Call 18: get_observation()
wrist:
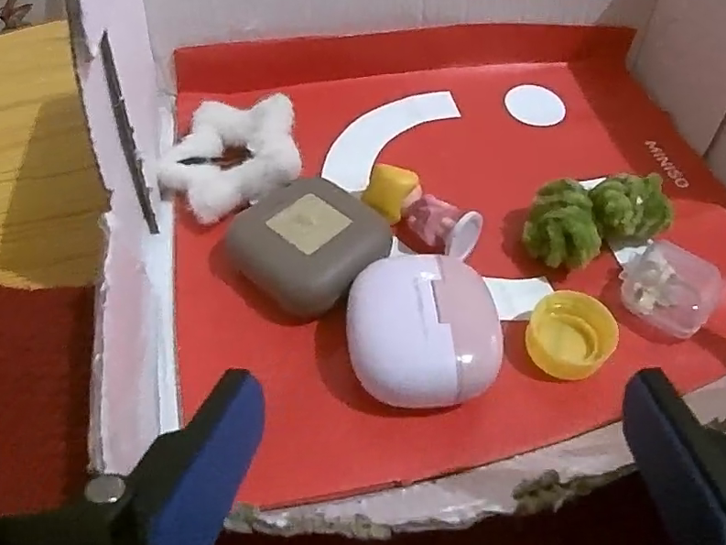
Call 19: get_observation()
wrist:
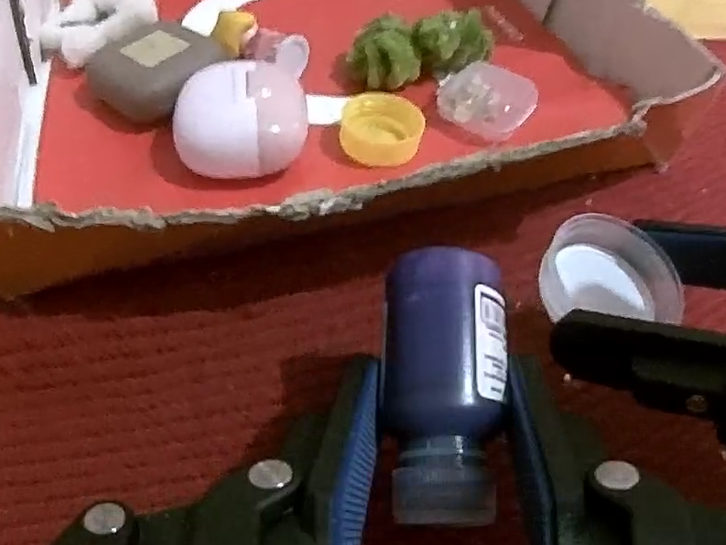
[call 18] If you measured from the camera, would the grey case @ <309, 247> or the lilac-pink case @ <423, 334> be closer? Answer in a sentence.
It's the lilac-pink case.
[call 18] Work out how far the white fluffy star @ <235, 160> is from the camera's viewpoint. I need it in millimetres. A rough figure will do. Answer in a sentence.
I'd estimate 218 millimetres.
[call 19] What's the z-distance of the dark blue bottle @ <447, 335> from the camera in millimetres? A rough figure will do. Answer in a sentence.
The depth is 109 millimetres.
